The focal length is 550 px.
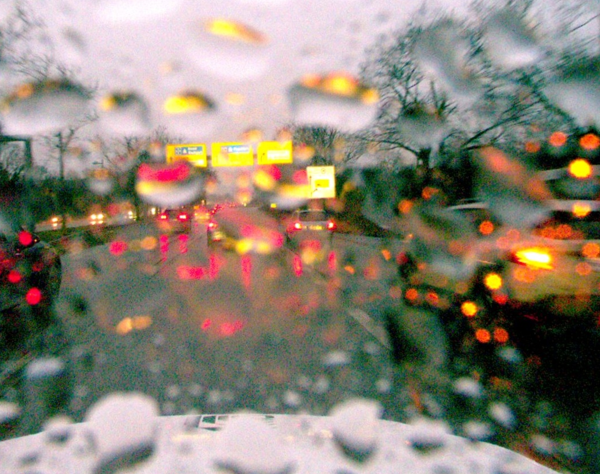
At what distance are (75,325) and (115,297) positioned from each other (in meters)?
2.26

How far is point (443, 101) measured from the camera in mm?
27274

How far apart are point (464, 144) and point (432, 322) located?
22566 millimetres

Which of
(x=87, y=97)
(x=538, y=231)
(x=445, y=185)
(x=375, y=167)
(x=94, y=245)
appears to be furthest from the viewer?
(x=375, y=167)

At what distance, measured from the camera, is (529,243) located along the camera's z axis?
570 cm

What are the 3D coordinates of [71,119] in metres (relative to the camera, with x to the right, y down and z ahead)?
(-13.45, -6.80, 30.38)

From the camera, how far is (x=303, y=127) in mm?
47154

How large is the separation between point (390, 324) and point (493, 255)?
6.59 feet

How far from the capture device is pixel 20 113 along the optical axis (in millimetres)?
23130

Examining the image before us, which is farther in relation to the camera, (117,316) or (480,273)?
(117,316)

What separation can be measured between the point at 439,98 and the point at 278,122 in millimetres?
21649

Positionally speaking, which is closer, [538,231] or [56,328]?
[538,231]

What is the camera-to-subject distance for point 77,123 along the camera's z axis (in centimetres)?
3252

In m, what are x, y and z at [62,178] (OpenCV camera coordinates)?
(-14.71, -3.53, 32.01)

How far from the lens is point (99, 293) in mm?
9808

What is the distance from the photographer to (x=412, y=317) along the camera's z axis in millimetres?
8183

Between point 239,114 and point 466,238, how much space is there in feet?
137

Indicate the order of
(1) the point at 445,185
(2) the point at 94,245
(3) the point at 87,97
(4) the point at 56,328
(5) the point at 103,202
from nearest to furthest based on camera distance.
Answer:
1. (4) the point at 56,328
2. (2) the point at 94,245
3. (3) the point at 87,97
4. (1) the point at 445,185
5. (5) the point at 103,202

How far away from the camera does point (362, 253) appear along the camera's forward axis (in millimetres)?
48131

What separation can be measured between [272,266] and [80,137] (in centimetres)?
2086

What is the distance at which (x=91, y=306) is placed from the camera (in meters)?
8.38

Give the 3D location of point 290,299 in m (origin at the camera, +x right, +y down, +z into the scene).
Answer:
(-1.15, 5.23, 48.01)

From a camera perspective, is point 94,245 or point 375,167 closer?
point 94,245
